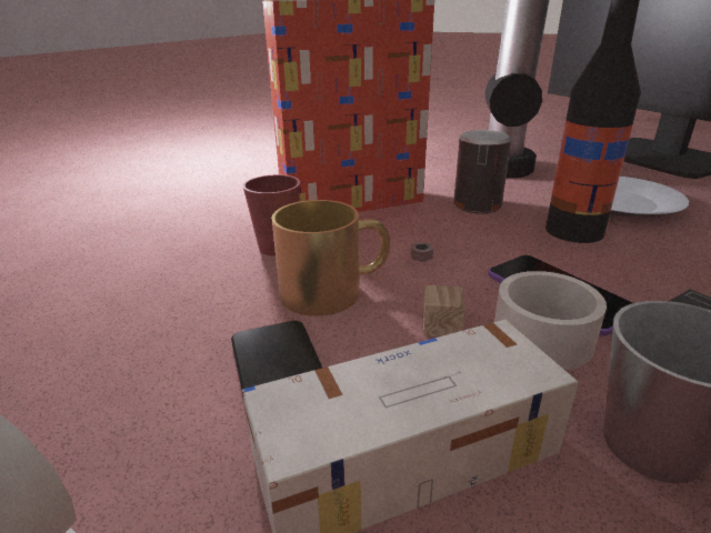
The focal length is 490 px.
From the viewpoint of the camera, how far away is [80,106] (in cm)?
156.1

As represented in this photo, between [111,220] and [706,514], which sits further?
[111,220]

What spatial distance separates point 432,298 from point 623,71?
0.35 metres

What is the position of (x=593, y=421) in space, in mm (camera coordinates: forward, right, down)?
(374, 182, 119)

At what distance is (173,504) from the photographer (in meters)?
0.32

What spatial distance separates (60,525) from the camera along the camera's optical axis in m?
0.22

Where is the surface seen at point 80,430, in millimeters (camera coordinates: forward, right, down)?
(373, -210, 125)

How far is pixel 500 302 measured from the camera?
1.457 feet

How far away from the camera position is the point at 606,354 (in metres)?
0.44

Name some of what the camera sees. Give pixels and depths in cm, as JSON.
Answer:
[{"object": "mug", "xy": [321, 257], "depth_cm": 47.1}, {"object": "box", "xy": [351, 97], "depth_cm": 66.5}, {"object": "cup", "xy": [657, 399], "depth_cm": 29.4}]

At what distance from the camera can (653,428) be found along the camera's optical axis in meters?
0.31

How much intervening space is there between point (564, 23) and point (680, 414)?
41.02 inches

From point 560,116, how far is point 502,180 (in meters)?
0.76

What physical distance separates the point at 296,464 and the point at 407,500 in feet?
0.28

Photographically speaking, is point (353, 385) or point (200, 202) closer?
point (353, 385)

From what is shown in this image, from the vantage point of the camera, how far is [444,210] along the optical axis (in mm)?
750

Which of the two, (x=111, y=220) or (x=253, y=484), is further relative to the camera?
(x=111, y=220)

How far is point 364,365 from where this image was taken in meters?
0.33
